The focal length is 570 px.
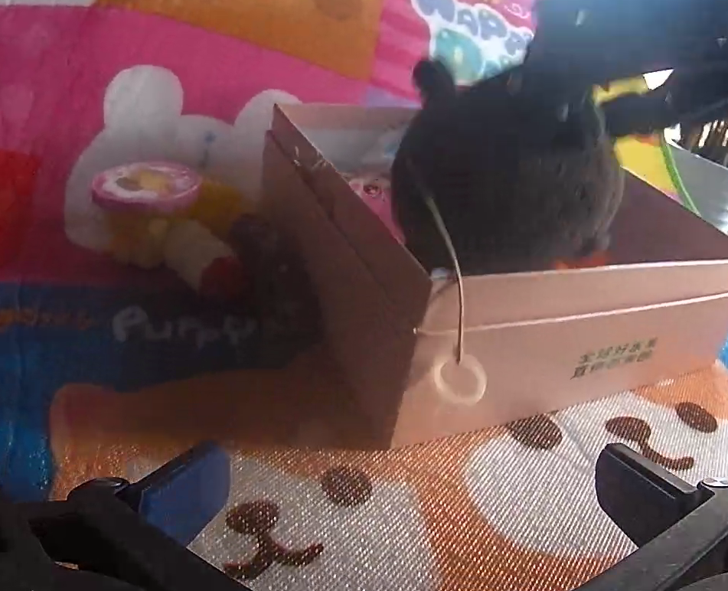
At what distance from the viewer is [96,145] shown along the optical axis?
0.294 metres

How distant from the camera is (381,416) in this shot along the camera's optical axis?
0.633ft

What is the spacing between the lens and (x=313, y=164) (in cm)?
24.1

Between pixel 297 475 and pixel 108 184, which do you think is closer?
pixel 297 475

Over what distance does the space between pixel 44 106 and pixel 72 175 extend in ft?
0.150

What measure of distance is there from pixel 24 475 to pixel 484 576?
0.146 meters

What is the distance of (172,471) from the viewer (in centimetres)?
11.4

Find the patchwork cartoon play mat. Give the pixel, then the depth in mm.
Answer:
(27,110), 276 mm

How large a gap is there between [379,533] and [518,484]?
0.054 m

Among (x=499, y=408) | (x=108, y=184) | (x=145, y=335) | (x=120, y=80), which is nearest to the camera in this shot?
(x=499, y=408)

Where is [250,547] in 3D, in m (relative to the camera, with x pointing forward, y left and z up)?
(0.150, 0.033, -0.071)

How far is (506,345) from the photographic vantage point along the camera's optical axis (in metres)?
0.184

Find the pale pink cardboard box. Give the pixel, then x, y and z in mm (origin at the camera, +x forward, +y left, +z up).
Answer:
[563, 332], at (193, -69, -13)

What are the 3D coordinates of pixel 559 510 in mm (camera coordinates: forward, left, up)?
(175, -65, -72)

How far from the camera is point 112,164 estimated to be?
0.299 meters

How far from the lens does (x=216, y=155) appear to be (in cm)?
32.5

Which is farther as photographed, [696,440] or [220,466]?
[696,440]

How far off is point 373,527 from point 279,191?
0.179 meters

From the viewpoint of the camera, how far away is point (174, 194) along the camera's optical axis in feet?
0.820
